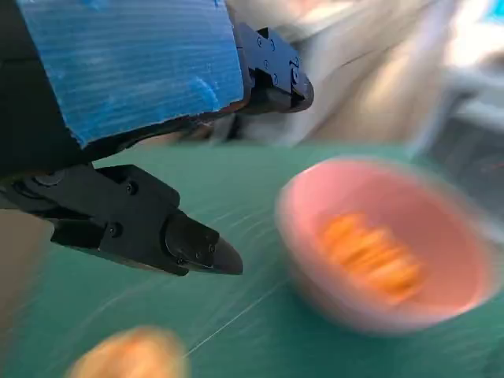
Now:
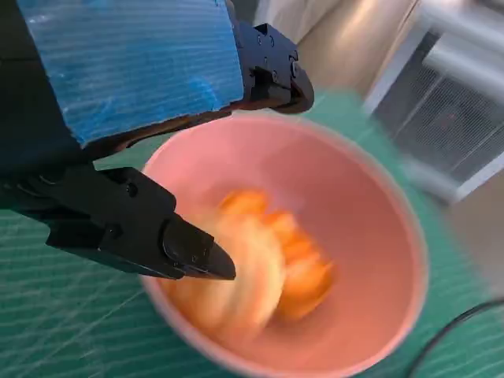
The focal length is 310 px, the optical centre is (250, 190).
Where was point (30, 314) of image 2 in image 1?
[197, 303]
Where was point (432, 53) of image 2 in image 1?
[468, 111]
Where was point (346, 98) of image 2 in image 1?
[398, 152]
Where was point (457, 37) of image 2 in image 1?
[491, 96]
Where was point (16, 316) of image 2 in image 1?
[189, 303]
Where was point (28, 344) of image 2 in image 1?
[200, 322]
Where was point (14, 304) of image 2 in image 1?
[186, 296]
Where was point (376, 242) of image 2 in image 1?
[444, 251]
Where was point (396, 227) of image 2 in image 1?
[459, 239]
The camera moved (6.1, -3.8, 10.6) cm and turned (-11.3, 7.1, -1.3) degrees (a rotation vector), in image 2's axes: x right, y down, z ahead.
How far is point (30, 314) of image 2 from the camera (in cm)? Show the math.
In image 1: (197, 303)
Lens distortion: small
Without the rotation = (197, 303) rotated by (11.3, -7.1, 1.3) degrees = (158, 238)
Disparity in x = 158 - 30 = 128 px
Pixels from centre = 158 - 250 = -92 px
Depth = (focal length · move right - pixels from centre · move ahead) / disparity = (310 · 6.1 - (-92) · 10.6) / 128 = (1891 - (-975.2)) / 128 = 2866.2 / 128 = 22.4 cm
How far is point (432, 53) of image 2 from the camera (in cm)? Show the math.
In image 1: (468, 111)
Lens distortion: small
Without the rotation = (468, 111) rotated by (11.3, -7.1, 1.3) degrees = (430, 55)
Disparity in x = 430 - 432 = -2 px, too small to triangulate
Depth by eye ≈ 83.6 cm
